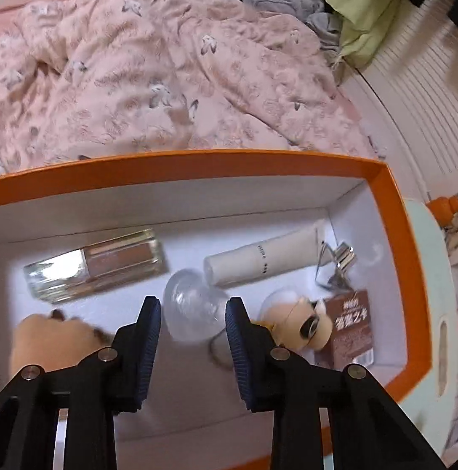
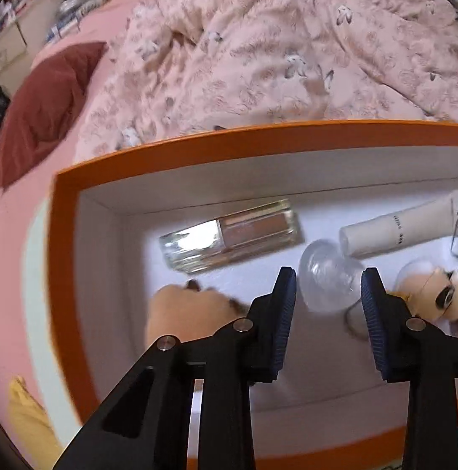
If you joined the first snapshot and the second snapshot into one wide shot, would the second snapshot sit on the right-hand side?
No

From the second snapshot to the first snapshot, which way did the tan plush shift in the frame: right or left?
Left

